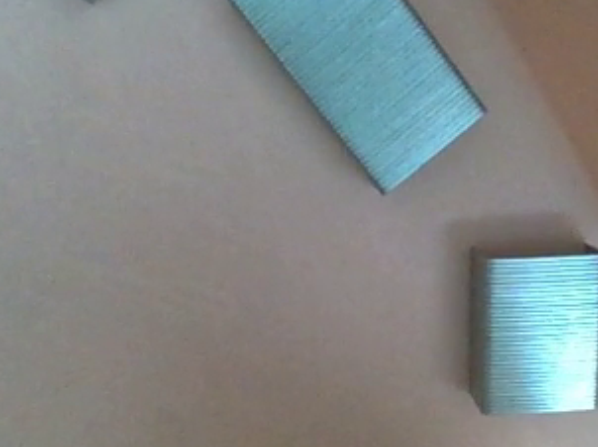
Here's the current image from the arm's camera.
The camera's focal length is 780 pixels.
The picture puts point [155, 408] at a depth of 8.1cm.
The direct distance between point [94, 72] and point [155, 408] works out to 3.4cm.
Measured in 3D, the distance from point [290, 370] to point [206, 28] is 3.5cm.
